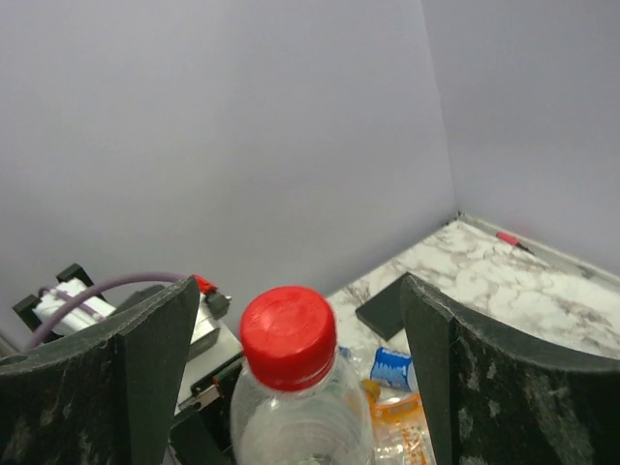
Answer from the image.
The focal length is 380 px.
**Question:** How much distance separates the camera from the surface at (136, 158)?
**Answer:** 671 millimetres.

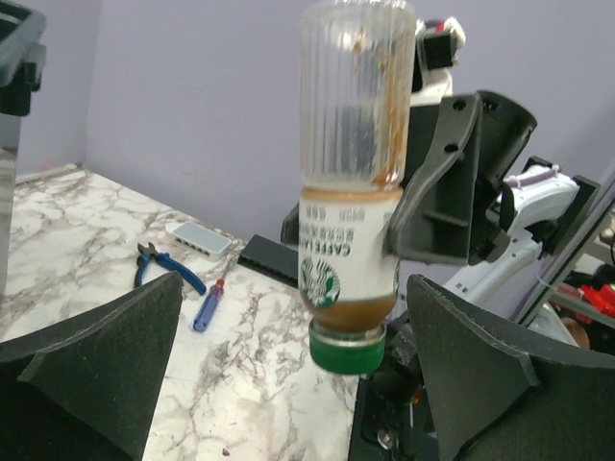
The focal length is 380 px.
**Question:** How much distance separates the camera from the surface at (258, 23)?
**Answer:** 702 millimetres.

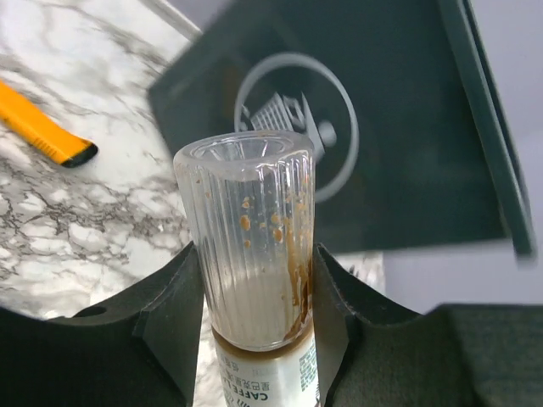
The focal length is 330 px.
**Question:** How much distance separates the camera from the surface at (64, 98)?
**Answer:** 347 millimetres.

